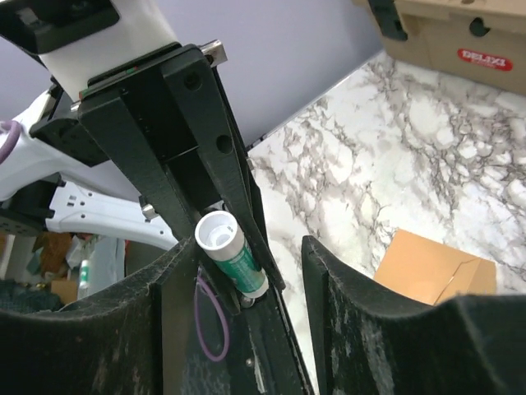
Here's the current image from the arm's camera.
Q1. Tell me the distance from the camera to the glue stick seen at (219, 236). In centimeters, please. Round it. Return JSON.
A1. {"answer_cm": 15}

